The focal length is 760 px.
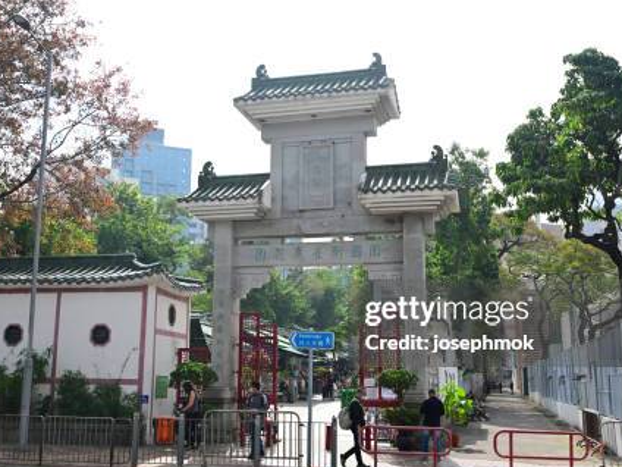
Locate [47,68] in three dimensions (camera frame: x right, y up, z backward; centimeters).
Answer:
(-671, 421, -1901)

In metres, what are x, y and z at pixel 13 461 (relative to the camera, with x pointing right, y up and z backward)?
(-5.80, -4.46, -14.62)

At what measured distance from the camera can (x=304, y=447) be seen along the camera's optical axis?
18.2 m

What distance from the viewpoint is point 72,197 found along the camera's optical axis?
22685 mm

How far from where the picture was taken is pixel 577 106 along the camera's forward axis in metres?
24.0

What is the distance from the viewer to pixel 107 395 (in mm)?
18902

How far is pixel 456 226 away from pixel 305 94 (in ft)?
65.0

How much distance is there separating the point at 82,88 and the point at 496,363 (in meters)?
41.1

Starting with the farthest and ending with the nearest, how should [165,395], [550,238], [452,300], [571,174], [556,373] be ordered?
1. [550,238]
2. [452,300]
3. [556,373]
4. [571,174]
5. [165,395]

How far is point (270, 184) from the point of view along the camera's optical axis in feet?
61.0

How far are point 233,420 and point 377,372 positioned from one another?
5131mm

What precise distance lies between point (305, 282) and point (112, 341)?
57.6 m

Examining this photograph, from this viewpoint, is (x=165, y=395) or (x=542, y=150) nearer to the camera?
(x=165, y=395)

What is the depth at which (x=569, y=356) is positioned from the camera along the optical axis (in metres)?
25.8

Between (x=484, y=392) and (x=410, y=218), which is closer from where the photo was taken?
(x=410, y=218)

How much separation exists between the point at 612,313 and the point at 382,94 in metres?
29.9

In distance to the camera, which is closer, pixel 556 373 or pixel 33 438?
pixel 33 438

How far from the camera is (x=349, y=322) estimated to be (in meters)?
49.2

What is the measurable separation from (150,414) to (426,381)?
725cm

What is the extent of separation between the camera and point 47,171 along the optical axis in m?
22.4

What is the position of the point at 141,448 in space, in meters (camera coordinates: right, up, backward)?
(-4.01, -5.08, -17.87)

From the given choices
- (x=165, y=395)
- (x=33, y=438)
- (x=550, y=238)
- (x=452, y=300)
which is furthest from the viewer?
(x=550, y=238)

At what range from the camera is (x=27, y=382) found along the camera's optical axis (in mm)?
16968
